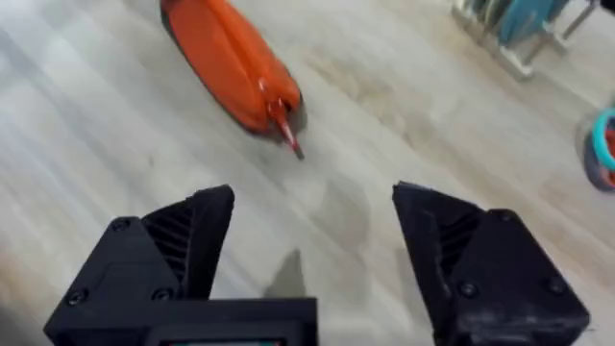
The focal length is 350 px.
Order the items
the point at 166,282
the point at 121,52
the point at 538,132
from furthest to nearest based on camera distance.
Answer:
the point at 121,52, the point at 538,132, the point at 166,282

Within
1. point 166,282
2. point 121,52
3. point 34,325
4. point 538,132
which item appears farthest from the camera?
point 121,52

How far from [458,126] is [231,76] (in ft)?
0.856

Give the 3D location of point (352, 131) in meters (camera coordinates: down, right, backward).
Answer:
(-0.043, 0.047, -0.409)

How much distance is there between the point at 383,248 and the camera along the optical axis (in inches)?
14.33

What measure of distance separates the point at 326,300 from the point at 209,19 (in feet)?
1.020

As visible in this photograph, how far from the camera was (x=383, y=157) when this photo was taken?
0.397m

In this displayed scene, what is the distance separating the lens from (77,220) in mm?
385

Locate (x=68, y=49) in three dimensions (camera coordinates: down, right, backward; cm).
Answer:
(-15.5, -31.6, -45.6)

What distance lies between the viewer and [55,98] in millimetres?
435

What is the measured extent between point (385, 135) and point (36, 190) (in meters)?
0.402

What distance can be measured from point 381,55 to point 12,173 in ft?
1.502

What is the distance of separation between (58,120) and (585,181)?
0.611 metres

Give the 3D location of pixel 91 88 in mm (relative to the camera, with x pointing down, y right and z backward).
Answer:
(-99, -274, -438)

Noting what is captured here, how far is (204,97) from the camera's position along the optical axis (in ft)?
1.408

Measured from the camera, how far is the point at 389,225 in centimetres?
37.2

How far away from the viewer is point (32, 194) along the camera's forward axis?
0.396 metres

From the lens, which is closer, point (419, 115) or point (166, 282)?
point (166, 282)

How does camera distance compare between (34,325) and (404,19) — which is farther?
(404,19)

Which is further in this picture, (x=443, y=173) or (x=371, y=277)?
(x=443, y=173)

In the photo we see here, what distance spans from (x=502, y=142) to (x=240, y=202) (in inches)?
11.87

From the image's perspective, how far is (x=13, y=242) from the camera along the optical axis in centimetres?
37.9

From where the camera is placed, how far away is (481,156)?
0.394m
